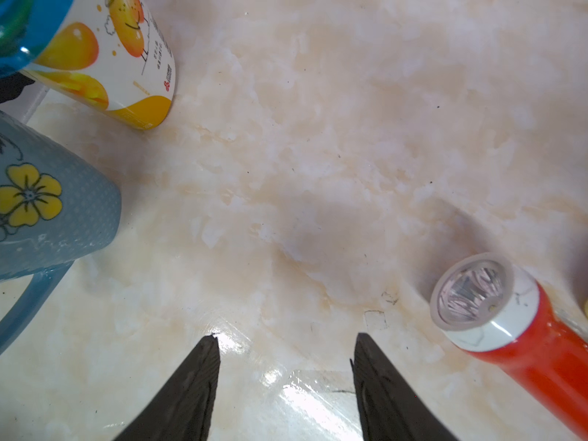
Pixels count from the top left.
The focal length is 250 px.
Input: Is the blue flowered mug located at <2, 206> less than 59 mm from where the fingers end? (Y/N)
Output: N
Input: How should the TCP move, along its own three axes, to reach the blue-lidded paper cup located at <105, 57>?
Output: 83 mm to the left, 97 mm up, 72 mm forward
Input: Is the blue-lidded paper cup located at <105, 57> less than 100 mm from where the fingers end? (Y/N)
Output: N
